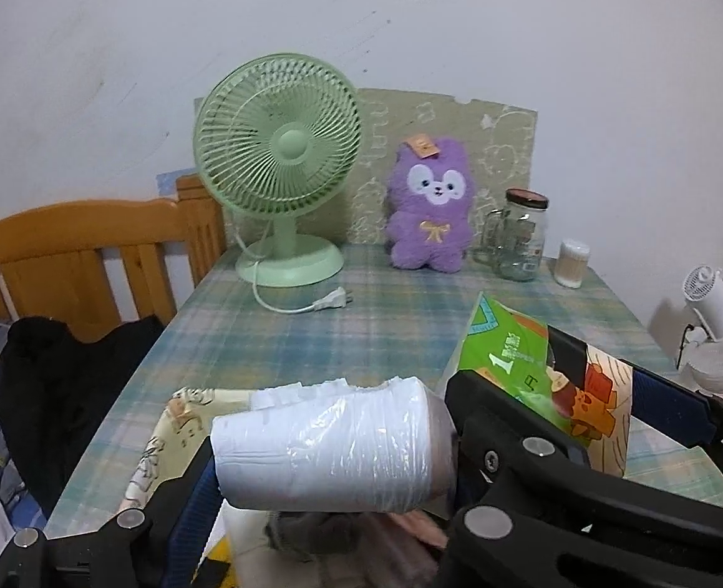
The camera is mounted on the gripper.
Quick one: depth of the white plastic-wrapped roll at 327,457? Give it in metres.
0.087 m
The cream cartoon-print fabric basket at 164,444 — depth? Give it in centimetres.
18.4 cm
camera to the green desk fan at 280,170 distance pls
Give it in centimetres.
43.0 cm
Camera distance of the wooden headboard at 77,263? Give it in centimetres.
67.8 cm
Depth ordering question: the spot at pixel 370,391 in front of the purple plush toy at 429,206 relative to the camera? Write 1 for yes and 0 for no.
1
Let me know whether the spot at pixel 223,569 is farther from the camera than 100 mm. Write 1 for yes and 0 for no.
1
